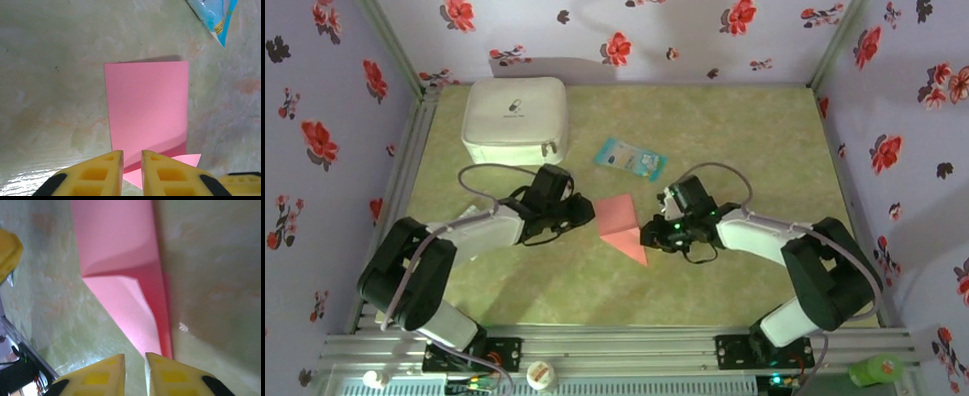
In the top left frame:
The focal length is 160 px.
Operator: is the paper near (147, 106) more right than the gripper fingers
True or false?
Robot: True
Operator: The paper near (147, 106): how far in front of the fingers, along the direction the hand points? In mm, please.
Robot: Something like 70 mm.
